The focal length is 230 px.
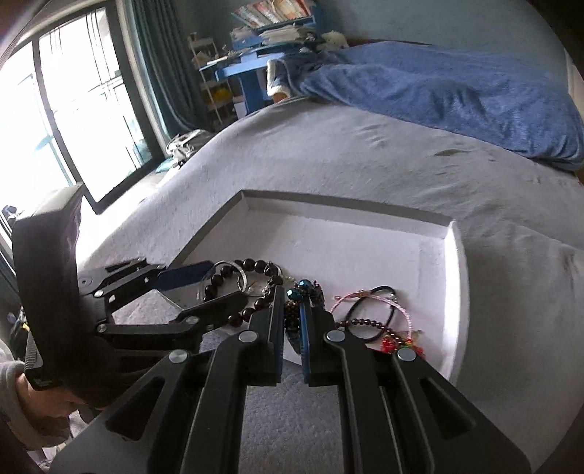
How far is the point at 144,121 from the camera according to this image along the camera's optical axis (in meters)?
1.504

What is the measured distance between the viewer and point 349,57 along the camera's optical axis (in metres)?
0.828

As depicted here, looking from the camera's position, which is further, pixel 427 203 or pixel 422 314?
pixel 427 203

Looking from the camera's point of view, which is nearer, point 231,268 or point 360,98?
point 231,268

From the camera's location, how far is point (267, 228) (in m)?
0.302

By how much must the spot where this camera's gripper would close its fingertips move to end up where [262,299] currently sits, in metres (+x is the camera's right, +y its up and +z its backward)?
(-0.025, -0.020, -0.074)

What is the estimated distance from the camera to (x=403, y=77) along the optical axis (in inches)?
22.94

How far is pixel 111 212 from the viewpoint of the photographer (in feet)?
4.537

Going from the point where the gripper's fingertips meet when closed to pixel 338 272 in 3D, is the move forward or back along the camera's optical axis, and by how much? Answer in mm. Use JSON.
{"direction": "forward", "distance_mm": 101}

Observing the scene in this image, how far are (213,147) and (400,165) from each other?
477mm

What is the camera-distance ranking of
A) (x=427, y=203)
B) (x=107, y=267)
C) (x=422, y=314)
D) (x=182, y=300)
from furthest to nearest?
(x=427, y=203)
(x=182, y=300)
(x=422, y=314)
(x=107, y=267)

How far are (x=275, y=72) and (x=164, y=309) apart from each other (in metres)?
0.972

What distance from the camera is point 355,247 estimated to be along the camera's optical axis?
0.249 meters

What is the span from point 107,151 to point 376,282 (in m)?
2.179

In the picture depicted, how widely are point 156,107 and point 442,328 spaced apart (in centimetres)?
215.0

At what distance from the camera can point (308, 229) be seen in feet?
0.934

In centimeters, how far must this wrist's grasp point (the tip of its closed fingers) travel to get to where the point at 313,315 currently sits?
3.6

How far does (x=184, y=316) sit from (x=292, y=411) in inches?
4.42

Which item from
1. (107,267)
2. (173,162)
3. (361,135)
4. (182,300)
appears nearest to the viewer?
(107,267)

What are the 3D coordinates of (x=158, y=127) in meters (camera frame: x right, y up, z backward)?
(-1.168, 0.997, -1.575)

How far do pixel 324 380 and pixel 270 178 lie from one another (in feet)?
1.256

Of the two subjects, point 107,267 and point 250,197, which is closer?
point 107,267

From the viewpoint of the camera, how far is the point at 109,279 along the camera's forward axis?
5.49 inches

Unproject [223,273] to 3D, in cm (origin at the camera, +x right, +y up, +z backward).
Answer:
(-7.4, -3.9, -24.4)

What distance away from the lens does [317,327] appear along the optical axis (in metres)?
0.086

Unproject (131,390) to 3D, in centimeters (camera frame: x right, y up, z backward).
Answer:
(-4.9, -4.7, -4.4)

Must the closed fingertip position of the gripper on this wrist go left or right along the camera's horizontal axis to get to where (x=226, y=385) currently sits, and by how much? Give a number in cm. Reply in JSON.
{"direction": "left", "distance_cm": 1.9}
